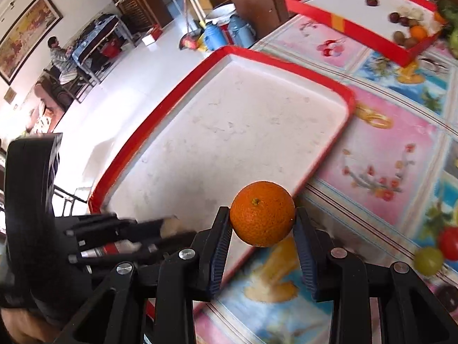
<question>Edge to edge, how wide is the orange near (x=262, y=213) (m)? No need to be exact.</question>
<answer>0.03 meters</answer>
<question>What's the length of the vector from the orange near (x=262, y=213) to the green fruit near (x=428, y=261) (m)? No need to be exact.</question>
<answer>0.14 meters</answer>
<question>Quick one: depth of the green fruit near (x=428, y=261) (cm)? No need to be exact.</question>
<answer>12 centimeters</answer>
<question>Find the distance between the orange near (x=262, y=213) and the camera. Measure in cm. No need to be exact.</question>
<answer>10 centimeters</answer>
